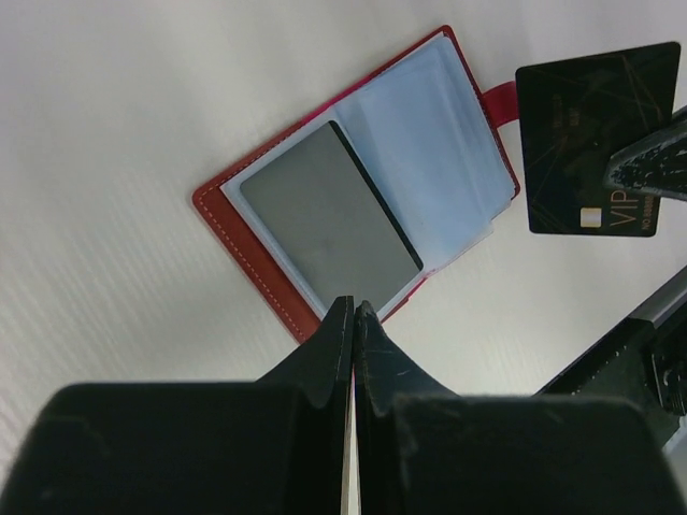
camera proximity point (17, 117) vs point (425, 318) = point (17, 117)
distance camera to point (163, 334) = 17.2 cm
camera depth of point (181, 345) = 17.5 cm
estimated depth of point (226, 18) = 17.0 cm
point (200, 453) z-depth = 3.1 cm
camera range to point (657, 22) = 30.1 cm
